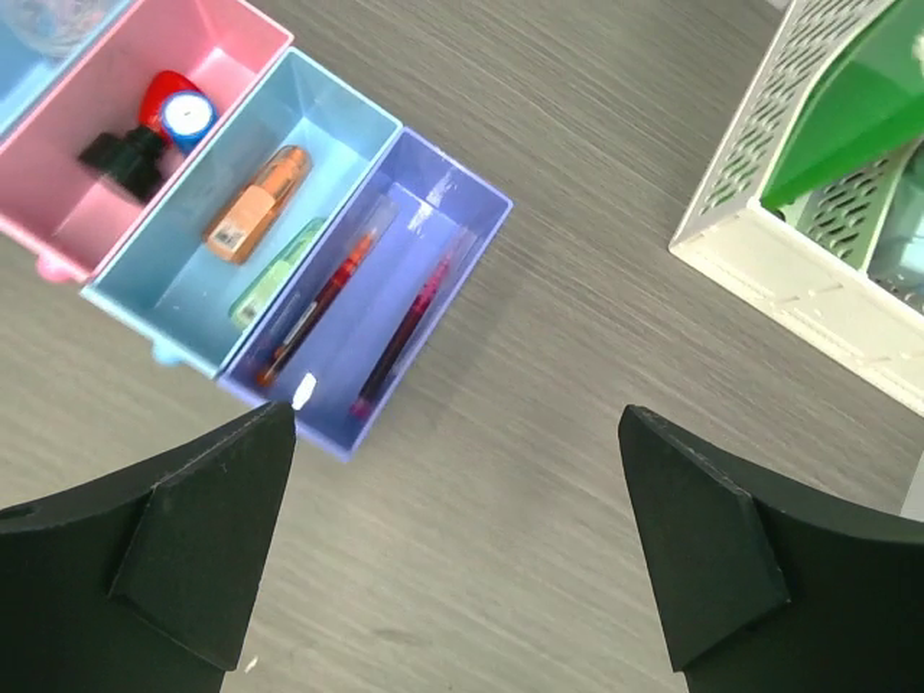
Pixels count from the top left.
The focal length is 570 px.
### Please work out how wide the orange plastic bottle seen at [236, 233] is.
1.0 inches.

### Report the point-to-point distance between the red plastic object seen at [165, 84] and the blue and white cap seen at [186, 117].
2.1 inches.

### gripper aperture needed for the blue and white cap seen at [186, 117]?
1.1 inches.

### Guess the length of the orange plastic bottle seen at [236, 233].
3.3 inches.

